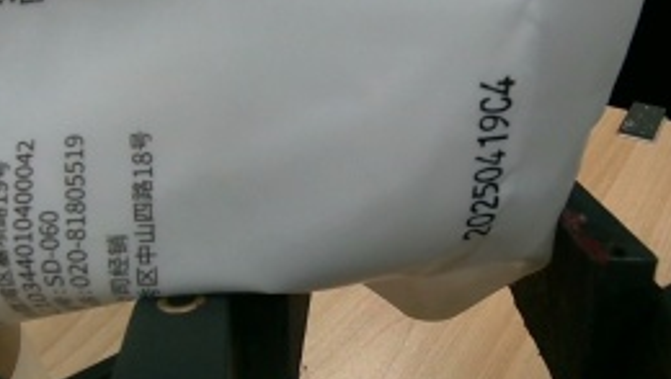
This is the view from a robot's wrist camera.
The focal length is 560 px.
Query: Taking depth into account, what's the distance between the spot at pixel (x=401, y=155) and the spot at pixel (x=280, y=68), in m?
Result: 0.017
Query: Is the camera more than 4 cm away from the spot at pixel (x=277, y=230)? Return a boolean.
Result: true
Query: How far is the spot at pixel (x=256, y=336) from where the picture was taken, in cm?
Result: 7.1
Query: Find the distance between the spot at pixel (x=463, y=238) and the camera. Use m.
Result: 0.068
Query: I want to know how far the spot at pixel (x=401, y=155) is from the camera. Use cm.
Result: 6.2
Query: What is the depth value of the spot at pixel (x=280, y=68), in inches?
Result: 2.4
